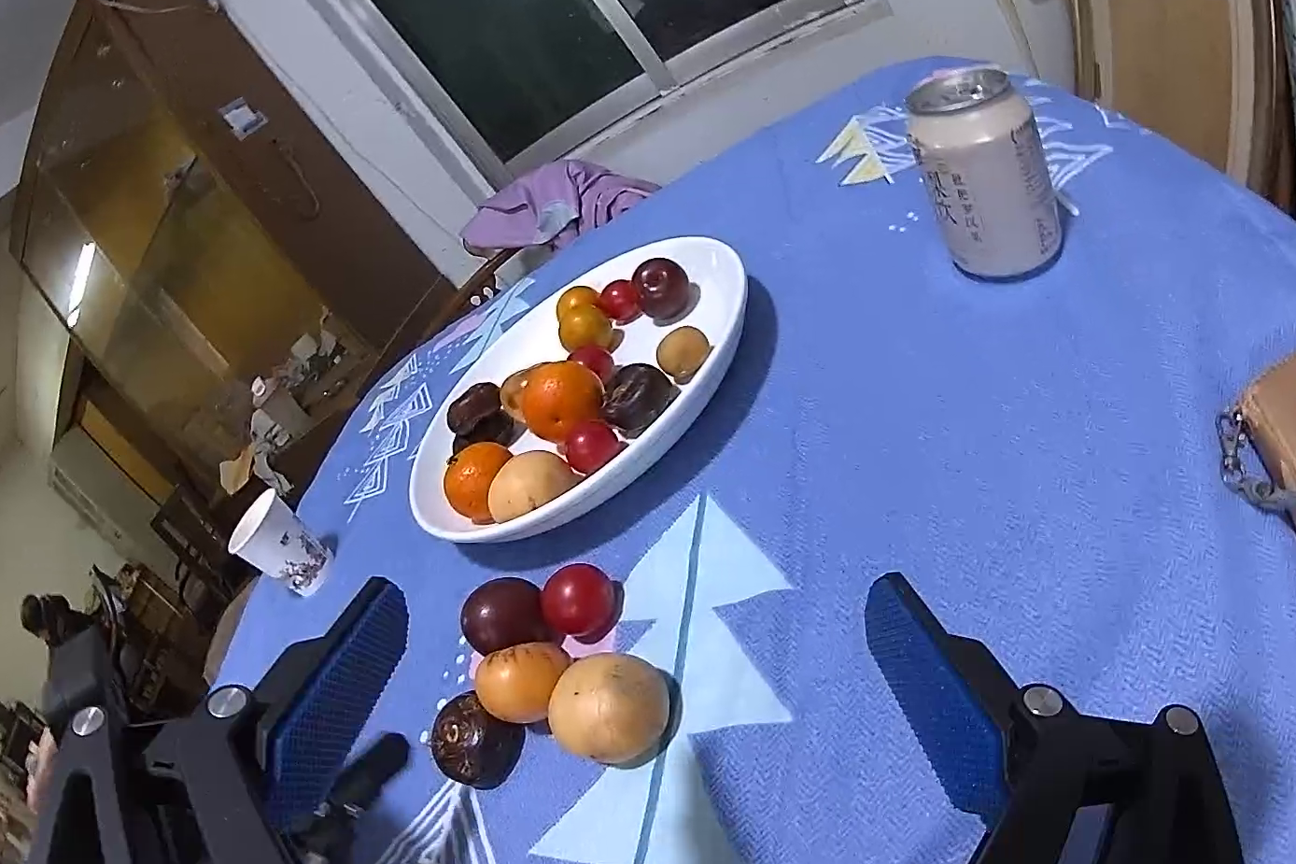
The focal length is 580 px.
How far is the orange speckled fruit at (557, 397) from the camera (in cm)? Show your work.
True size ≈ 4.7 cm
Edge pixels: (525, 420), (594, 373)
Apparent size = √((594 − 525)² + (420 − 373)²) = 83 px
Distance from the camera = focal length × true size ÷ apparent size = 580 × 4.7 ÷ 83 = 32.8 cm
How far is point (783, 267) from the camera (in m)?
0.352
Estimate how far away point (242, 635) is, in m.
0.459
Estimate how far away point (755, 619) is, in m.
0.197
